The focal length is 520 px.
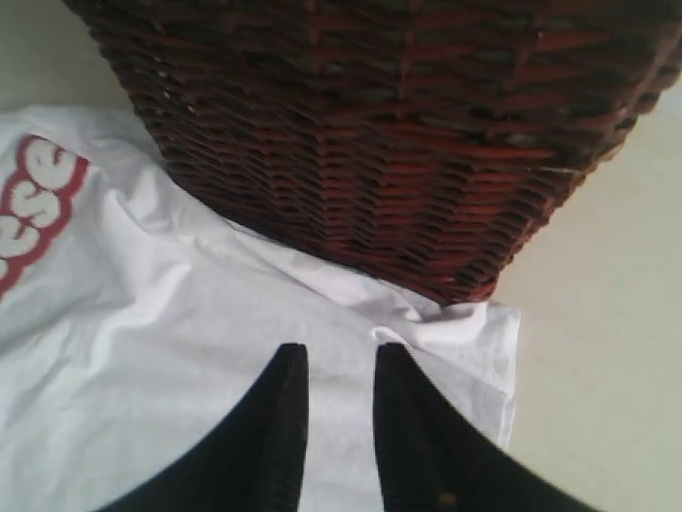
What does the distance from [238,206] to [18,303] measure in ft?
0.599

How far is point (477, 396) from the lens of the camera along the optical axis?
380 millimetres

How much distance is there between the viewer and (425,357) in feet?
1.290

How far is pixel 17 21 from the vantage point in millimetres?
565

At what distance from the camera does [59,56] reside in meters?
0.542

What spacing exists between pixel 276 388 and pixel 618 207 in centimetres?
43.6

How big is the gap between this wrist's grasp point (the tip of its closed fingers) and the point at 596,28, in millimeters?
135

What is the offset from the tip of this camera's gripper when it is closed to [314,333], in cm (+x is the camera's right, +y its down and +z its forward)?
(-1.9, 4.1, 28.2)

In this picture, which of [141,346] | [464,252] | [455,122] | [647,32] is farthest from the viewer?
[141,346]

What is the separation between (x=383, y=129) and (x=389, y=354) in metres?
0.152

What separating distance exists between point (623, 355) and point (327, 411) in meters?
0.222

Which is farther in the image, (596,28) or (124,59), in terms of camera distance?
(124,59)

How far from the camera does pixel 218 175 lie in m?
0.385

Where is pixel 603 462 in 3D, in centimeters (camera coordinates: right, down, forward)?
(18.0, 15.3, 36.0)

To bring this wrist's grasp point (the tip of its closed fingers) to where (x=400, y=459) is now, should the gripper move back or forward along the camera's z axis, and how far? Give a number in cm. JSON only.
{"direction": "back", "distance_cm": 3.3}

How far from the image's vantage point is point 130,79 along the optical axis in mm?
316

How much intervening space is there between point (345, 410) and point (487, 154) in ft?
0.735

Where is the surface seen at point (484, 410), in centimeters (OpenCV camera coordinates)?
(10.4, 12.4, 37.6)

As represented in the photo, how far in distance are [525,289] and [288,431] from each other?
36.7 centimetres

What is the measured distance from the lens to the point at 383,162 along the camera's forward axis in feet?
0.897

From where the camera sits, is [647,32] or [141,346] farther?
[141,346]

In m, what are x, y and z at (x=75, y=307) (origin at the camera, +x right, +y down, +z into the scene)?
(-0.204, 0.056, 0.410)

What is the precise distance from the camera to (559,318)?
1.332 feet

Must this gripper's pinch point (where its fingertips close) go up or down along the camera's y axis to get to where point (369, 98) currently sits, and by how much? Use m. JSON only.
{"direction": "up", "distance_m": 0.094}

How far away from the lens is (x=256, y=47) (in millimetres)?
237

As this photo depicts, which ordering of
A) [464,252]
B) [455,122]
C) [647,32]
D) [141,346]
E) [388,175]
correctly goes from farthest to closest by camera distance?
[141,346] > [464,252] > [388,175] > [455,122] > [647,32]

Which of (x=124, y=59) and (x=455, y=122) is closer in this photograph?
(x=455, y=122)
